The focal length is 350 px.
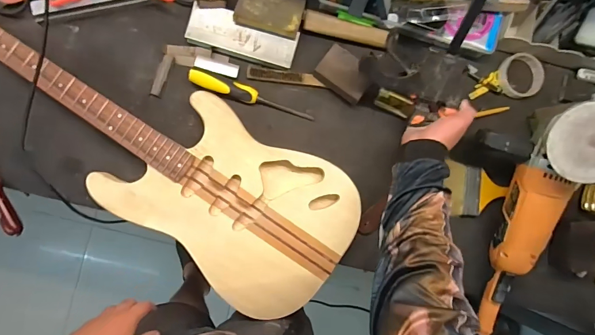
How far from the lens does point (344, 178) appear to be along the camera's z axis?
0.657m

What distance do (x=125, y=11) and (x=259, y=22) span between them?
25.8 cm

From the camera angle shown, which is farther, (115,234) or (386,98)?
(115,234)

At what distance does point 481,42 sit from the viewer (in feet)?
2.195

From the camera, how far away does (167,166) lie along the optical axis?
0.630m

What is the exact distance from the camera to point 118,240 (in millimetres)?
1423

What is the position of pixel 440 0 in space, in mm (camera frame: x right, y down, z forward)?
(263, -306, 649)

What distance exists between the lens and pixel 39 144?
649mm

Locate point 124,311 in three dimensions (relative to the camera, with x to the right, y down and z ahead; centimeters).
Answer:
(-26.8, 22.4, 53.9)

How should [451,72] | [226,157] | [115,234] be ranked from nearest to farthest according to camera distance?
[451,72] < [226,157] < [115,234]

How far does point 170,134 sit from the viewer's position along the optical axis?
2.213 ft

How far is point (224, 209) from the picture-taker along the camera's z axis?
0.647 m

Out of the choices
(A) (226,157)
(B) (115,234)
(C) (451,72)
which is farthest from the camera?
(B) (115,234)

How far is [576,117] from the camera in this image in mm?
502

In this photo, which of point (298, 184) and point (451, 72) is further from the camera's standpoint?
point (298, 184)

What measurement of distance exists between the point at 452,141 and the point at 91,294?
1491 millimetres

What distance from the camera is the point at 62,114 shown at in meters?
0.647

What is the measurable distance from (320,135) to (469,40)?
0.342 meters

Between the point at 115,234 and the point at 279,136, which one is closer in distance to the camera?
the point at 279,136

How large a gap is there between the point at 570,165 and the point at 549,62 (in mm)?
298

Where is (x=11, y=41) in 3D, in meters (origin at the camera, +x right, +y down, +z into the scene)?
(-0.506, -0.222, 0.639)

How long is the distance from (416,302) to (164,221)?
17.47 inches

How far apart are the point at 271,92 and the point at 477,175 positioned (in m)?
0.439
